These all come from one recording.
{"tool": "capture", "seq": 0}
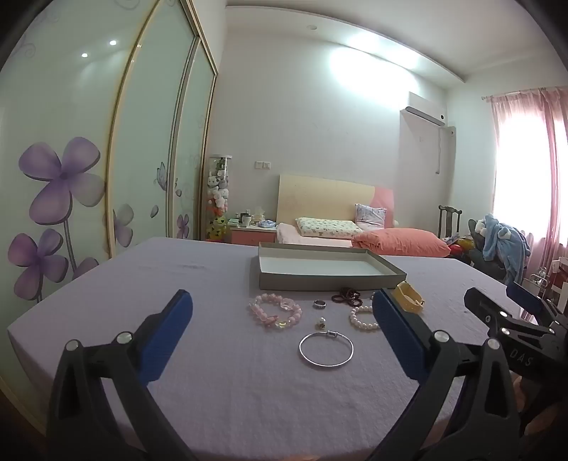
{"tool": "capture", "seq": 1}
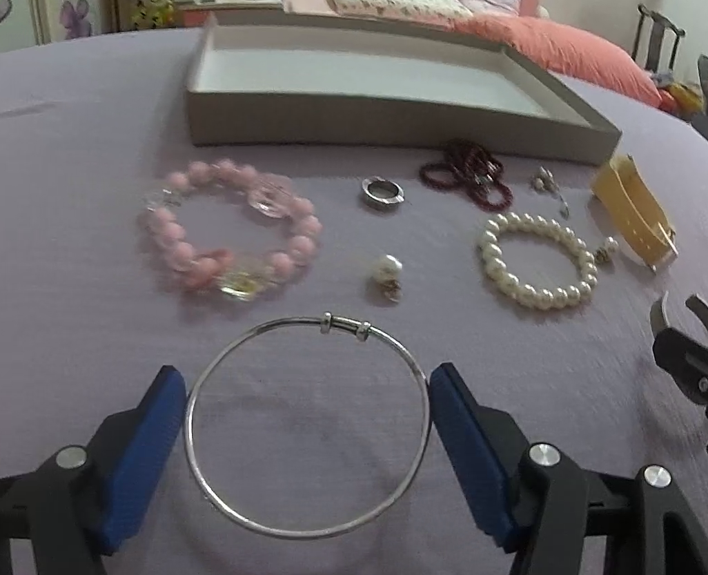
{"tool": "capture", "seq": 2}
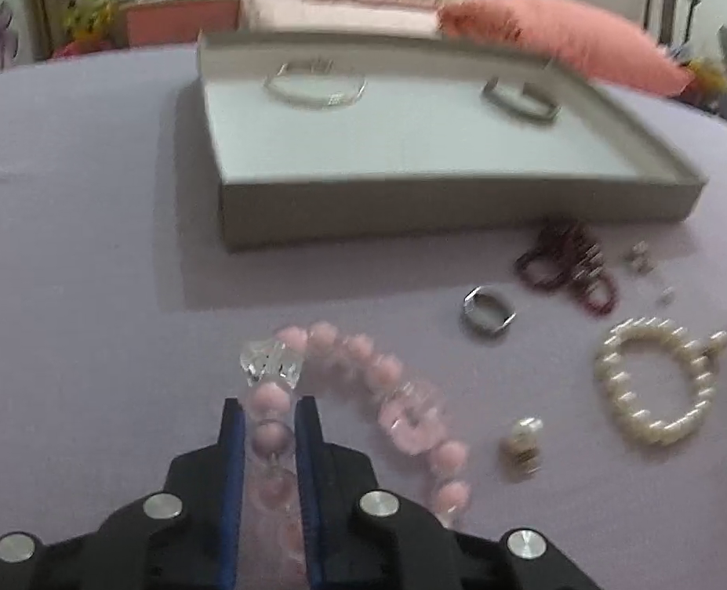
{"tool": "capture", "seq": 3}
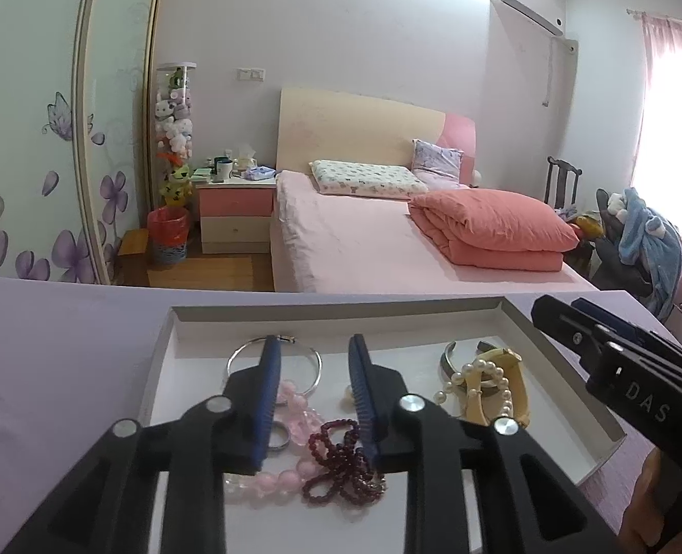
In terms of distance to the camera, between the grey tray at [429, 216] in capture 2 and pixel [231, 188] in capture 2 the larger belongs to the grey tray at [429, 216] in capture 2.
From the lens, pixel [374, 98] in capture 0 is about 2.3m away.
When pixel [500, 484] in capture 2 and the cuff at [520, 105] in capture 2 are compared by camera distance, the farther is the cuff at [520, 105] in capture 2.
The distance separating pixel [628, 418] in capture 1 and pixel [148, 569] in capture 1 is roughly 0.2m.
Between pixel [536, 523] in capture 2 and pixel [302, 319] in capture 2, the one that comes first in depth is pixel [536, 523] in capture 2.
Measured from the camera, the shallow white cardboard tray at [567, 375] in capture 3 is 0.2m away.
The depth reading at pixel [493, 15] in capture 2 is 1.2m.
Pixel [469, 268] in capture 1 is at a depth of 0.2m.
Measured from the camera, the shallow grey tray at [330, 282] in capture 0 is 0.4m away.
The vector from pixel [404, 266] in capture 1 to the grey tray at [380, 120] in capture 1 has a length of 0.1m.
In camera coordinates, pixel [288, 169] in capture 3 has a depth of 1.9m.
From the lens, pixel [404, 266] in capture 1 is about 0.2m away.
